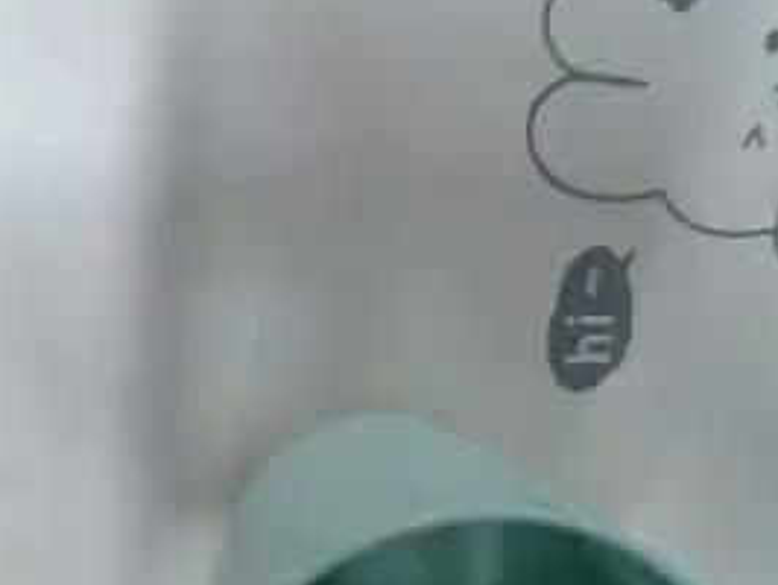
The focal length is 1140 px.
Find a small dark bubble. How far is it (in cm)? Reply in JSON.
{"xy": [592, 320], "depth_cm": 21.5}
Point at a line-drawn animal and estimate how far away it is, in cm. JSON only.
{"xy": [709, 97], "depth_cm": 20.5}
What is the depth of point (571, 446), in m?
0.221
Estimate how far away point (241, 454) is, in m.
0.218
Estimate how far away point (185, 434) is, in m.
0.216
